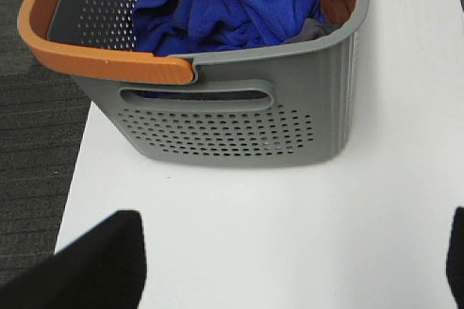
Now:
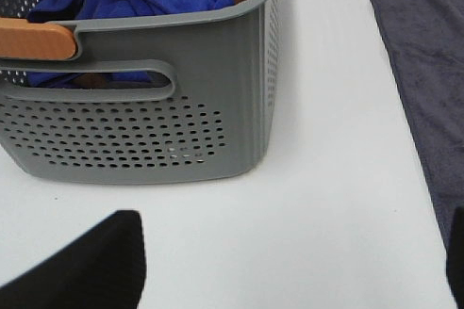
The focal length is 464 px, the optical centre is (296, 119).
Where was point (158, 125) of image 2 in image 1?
[256, 126]
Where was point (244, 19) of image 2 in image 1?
[337, 46]
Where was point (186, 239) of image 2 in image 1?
[279, 220]
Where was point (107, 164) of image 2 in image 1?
[211, 153]
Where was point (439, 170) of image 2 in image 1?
out of view
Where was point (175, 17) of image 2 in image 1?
[277, 48]
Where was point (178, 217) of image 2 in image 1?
[271, 199]
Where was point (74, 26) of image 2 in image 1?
[191, 59]
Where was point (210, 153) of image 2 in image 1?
[300, 145]
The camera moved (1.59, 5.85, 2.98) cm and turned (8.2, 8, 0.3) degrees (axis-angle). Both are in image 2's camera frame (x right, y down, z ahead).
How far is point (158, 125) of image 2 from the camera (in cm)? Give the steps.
Match in image 1: (256, 126)
Lens distortion: small
With the camera's turn undone = (256, 126) rotated by (-8.2, -8, -0.3) degrees = (189, 194)
Shift in y = 194 − 125 = 69 px
Pixels from centre = 194 − 119 = 75 px
Depth = (focal length × move down − pixels from centre × move ahead) / shift = (464 × 5.85 − 75 × 2.98) / 69 = (2714.4 − 223.5) / 69 = 2490.9 / 69 = 36.1 cm
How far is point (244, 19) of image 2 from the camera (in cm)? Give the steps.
Match in image 1: (337, 46)
Lens distortion: small
With the camera's turn undone = (337, 46) rotated by (-8.2, -8, -0.3) degrees = (272, 113)
Shift in y = 113 − 19 = 94 px
Pixels from centre = 113 − 119 = -6 px
Depth = (focal length × move down − pixels from centre × move ahead) / shift = (464 × 5.85 − (-6) × 2.98) / 94 = (2714.4 − (-17.88)) / 94 = 2732.28 / 94 = 29.1 cm
